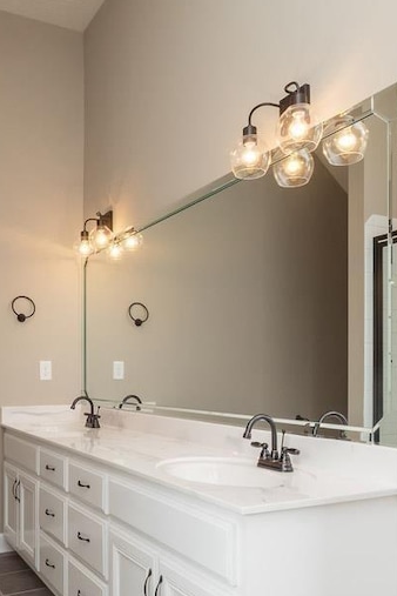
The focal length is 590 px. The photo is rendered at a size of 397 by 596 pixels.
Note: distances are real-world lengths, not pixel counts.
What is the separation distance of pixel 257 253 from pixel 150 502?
1016 millimetres

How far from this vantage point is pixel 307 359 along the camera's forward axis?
1.95 m

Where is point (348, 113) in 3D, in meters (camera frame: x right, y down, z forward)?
(0.42, -0.52, 1.86)

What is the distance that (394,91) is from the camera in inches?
68.3

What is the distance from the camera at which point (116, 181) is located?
3352 mm

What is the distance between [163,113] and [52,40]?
1.35 meters

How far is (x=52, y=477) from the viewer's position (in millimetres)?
2468

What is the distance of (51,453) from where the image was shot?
98.6 inches

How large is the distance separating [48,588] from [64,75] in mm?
2992

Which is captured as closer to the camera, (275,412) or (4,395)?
(275,412)

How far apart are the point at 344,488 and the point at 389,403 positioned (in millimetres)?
265

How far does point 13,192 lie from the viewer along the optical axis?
11.5 ft

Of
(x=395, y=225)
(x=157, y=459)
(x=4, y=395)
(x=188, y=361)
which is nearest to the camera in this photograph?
(x=395, y=225)

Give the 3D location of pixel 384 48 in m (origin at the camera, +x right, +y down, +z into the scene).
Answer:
(0.50, -0.67, 1.80)

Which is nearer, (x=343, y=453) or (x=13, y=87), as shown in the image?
(x=343, y=453)

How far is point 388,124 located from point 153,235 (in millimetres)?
1402

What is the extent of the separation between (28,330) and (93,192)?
92 centimetres

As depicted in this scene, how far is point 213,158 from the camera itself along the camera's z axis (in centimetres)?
253

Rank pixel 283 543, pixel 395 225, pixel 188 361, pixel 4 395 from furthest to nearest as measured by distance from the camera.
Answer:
pixel 4 395, pixel 188 361, pixel 395 225, pixel 283 543

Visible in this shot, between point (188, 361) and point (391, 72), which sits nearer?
point (391, 72)

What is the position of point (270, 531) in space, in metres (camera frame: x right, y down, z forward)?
(0.17, 0.54, 1.32)

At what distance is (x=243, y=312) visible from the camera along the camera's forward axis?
230 cm

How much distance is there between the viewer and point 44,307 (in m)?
3.50
